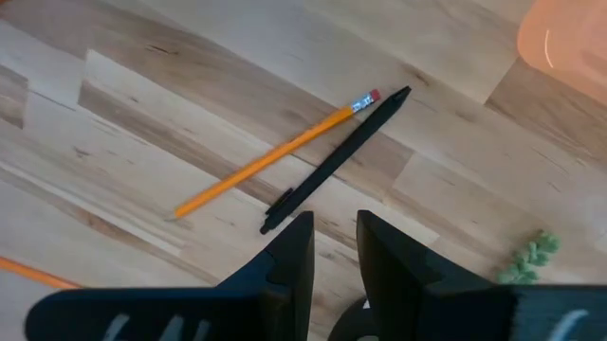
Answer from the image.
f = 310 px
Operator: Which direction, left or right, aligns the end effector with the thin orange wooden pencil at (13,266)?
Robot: Left.
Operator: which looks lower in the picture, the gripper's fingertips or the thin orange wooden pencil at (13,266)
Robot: The thin orange wooden pencil at (13,266).
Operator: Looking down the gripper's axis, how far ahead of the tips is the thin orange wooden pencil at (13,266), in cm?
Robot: 14.8cm.
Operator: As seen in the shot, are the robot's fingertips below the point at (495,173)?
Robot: Yes.
